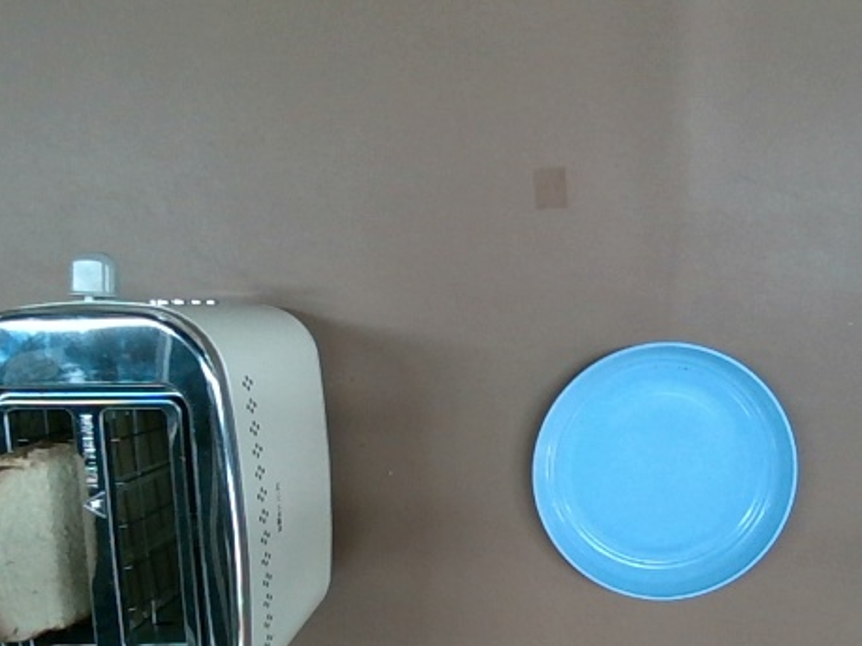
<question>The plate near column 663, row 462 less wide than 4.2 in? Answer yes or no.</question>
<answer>No.</answer>
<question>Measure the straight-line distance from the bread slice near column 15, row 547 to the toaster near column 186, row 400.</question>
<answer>Just about 4.5 in.</answer>
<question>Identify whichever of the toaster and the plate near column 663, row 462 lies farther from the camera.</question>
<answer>Looks like the plate.</answer>
